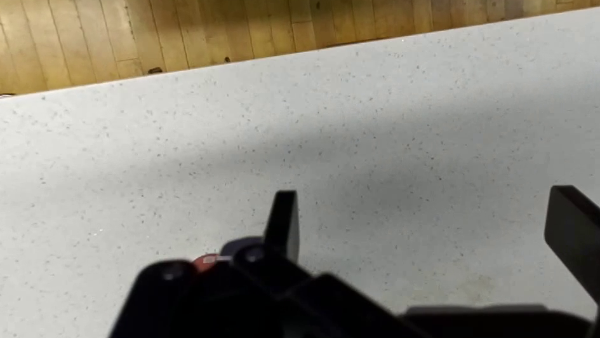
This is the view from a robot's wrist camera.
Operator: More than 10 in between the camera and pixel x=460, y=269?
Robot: yes
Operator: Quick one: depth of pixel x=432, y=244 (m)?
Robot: approx. 0.498 m
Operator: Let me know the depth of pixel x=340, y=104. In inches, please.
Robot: approx. 17.3 in
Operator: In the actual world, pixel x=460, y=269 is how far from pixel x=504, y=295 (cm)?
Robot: approx. 7.2 cm
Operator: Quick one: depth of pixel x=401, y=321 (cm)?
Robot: approx. 8.6 cm
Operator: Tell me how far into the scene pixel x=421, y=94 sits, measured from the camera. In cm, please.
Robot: approx. 45.0 cm
